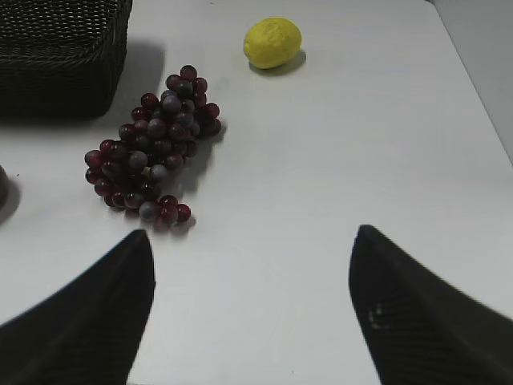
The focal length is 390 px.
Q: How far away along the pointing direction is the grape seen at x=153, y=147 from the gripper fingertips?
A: 10.6 inches ahead.
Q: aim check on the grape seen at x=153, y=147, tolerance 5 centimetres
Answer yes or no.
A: no
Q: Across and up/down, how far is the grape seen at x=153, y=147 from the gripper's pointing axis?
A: Move 3.7 inches left and 2.4 inches down.
